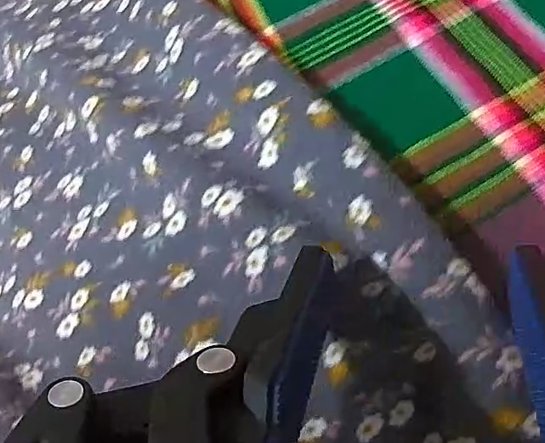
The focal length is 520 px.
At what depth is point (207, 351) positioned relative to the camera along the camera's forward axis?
0.089 m

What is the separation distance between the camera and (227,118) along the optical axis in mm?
168

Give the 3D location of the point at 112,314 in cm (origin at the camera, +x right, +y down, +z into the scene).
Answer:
(-5.2, 3.0, 16.1)

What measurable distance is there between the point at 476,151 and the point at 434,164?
0.51 inches

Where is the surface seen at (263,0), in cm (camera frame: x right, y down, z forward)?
(-0.6, -8.6, 19.6)

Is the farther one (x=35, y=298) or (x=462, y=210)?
(x=35, y=298)

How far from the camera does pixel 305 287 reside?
0.336 ft

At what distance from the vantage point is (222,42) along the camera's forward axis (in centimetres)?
18.0

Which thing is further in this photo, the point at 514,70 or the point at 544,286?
the point at 514,70

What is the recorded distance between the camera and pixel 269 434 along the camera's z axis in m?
0.076

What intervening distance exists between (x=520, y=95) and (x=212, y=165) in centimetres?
9.7

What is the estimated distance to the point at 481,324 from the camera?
0.372ft

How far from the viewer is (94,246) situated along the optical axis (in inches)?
6.86

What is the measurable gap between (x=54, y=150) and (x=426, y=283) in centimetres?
15.5

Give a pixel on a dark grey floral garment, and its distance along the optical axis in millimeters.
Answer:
(88,185), 186 millimeters

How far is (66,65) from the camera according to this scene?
0.718ft

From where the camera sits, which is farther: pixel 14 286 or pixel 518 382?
pixel 14 286

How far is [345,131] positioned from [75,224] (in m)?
0.103
